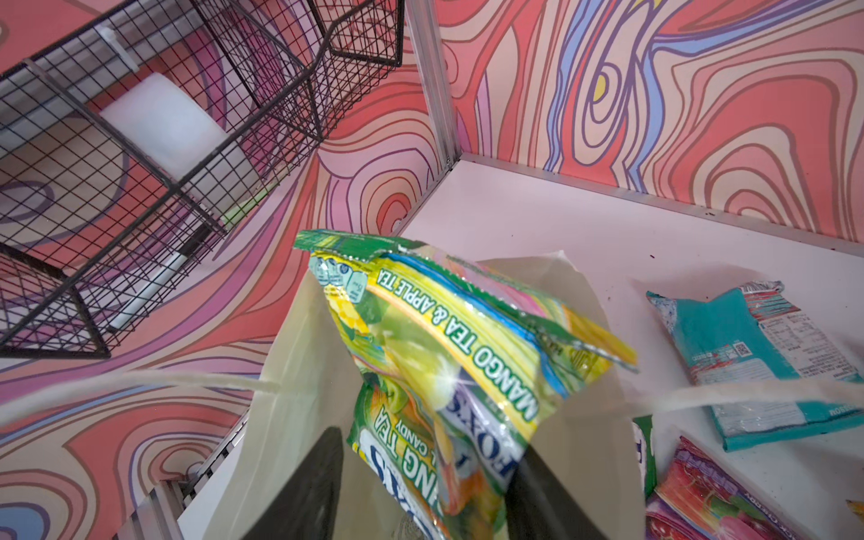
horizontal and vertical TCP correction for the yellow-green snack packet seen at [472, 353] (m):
right by 0.013 and up by 0.038
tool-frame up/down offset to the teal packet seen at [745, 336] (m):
down by 0.098
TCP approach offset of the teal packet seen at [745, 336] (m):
0.176
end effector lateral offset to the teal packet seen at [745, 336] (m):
right by 0.318
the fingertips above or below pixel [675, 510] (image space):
above
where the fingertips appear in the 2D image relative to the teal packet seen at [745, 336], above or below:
below
